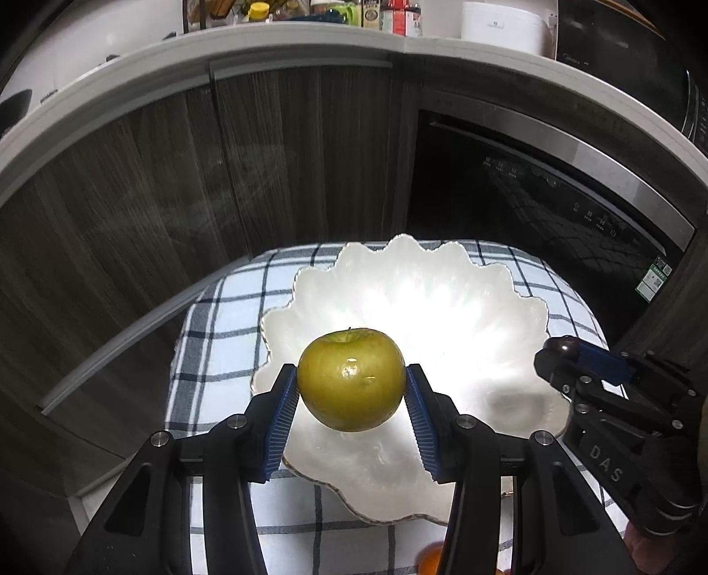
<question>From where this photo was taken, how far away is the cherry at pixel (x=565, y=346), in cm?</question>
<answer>12.6cm.</answer>
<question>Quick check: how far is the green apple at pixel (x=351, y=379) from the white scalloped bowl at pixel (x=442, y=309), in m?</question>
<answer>0.232m.</answer>
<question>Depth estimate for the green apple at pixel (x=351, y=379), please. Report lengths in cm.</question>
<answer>9.6cm.</answer>
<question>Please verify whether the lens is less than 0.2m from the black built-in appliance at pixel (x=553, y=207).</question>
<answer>No.</answer>
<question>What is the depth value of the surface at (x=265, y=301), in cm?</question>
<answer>32.5cm.</answer>
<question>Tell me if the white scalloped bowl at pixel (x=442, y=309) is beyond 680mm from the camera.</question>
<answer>No.</answer>
